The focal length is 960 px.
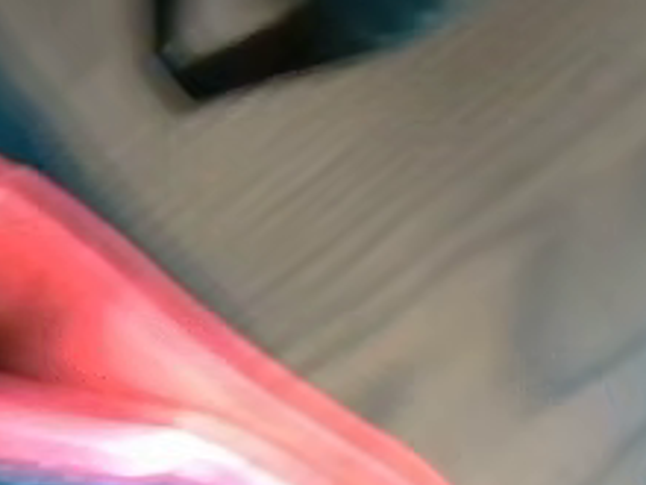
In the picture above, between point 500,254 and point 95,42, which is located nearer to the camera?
point 95,42

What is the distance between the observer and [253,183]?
0.285 meters

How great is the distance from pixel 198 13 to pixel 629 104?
0.784ft

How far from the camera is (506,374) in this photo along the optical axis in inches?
11.93

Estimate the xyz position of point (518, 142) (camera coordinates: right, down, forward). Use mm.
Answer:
(66, -34, 337)

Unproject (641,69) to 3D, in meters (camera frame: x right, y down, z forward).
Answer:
(0.120, -0.065, 0.377)

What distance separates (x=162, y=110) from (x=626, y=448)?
18.2 centimetres

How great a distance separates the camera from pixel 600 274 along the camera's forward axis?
33.4 centimetres

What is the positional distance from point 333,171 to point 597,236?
10.2 cm

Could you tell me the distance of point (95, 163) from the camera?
264mm

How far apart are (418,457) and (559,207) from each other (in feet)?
0.351

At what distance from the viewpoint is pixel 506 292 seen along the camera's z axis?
314 millimetres

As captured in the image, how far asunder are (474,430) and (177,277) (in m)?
0.101

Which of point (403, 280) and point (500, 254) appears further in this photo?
point (500, 254)

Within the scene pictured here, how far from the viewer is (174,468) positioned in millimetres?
225

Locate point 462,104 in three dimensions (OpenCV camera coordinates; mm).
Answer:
(46, -47, 332)

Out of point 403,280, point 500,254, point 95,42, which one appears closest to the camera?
point 95,42

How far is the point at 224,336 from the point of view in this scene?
0.264m

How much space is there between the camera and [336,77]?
1.024 feet

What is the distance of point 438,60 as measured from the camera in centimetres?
33.3

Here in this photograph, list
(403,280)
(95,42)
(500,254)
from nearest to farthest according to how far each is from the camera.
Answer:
1. (95,42)
2. (403,280)
3. (500,254)

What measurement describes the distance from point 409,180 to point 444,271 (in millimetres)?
31
